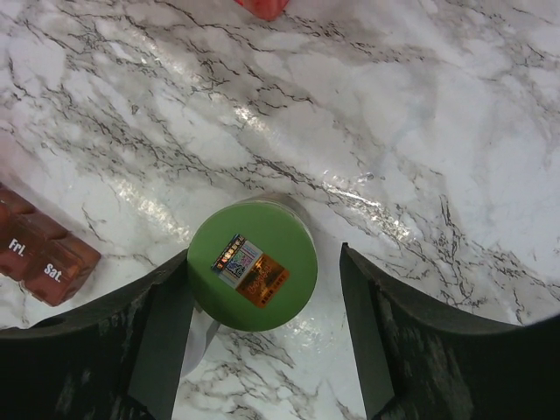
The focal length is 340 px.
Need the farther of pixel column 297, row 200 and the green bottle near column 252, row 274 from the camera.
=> Pixel column 297, row 200
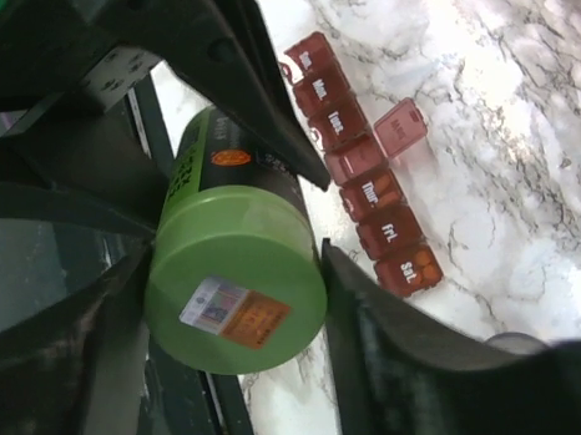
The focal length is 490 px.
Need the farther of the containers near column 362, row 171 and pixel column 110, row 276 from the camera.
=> The containers near column 362, row 171
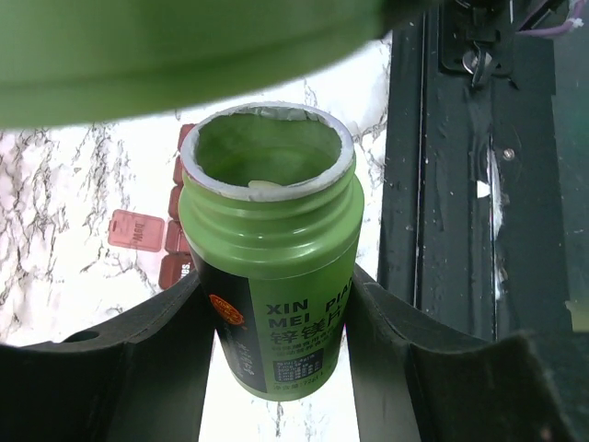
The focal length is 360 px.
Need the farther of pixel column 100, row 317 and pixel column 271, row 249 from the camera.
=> Pixel column 100, row 317
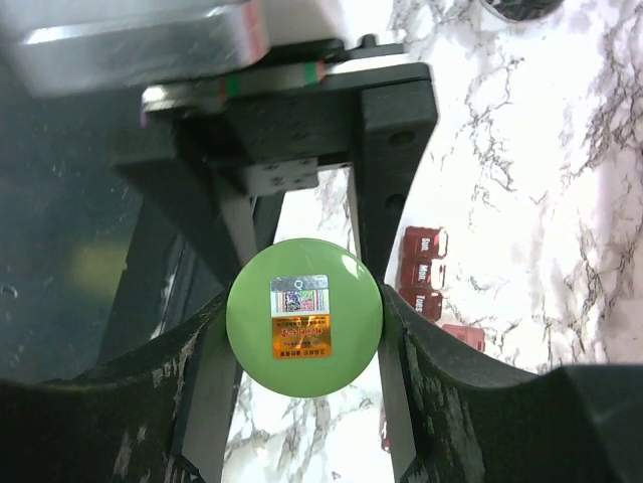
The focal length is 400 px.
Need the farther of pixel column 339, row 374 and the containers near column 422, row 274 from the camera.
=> The containers near column 422, row 274
